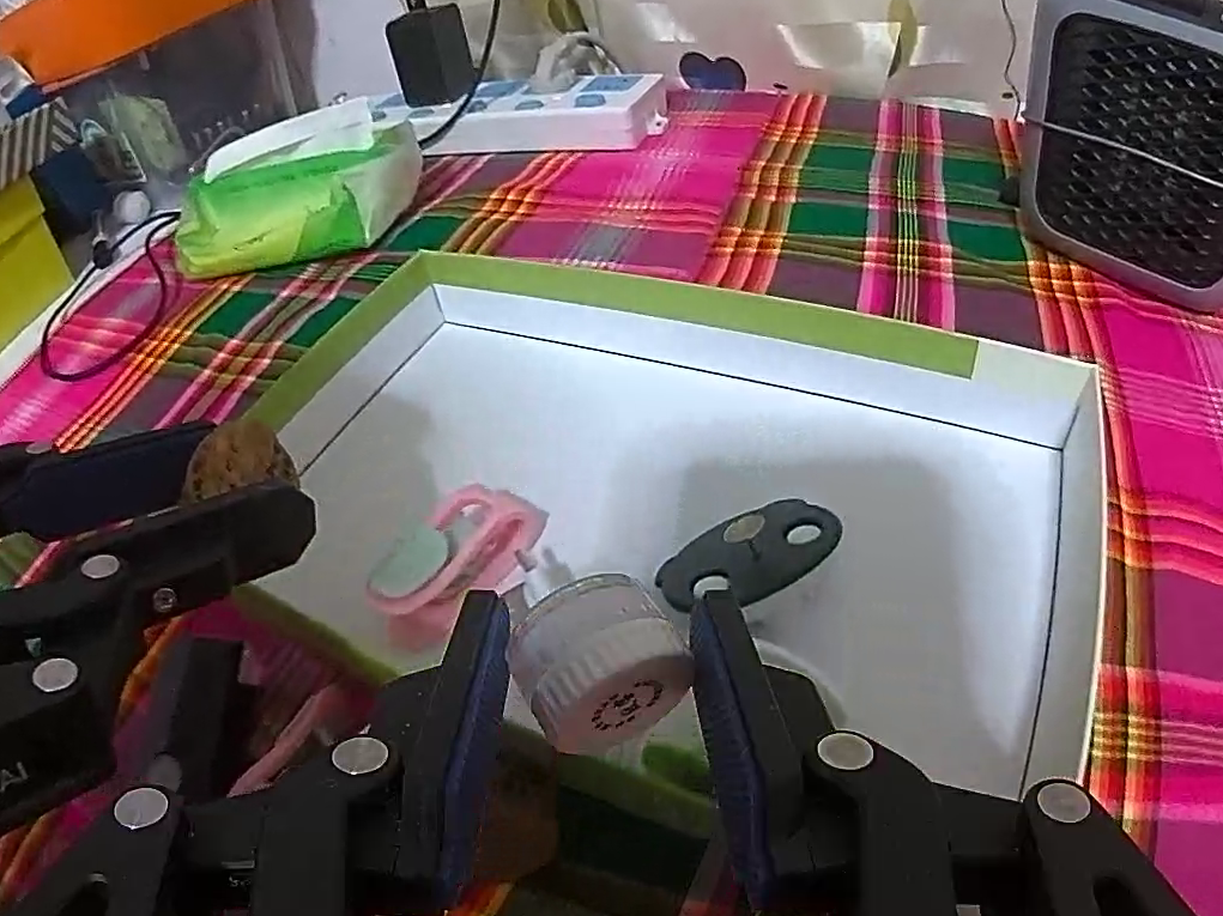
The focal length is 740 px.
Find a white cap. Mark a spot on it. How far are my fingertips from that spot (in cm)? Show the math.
Where the fingertips would meet: pixel (599, 631), depth ≈ 12.9 cm
White cap: pixel (599, 660), depth ≈ 10.6 cm
Forward = object depth − fingertip depth = 10.6 − 12.9 = -2.3 cm
Right of the fingertips ≈ 0.0 cm
Down from the fingertips ≈ -0.2 cm
Total distance = √(forward² + right² + down²) = √((-2.3)² + 0.0² + (-0.2)²) = 2.3 cm
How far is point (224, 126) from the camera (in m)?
0.53
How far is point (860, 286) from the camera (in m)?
0.28
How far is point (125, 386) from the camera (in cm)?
31.8
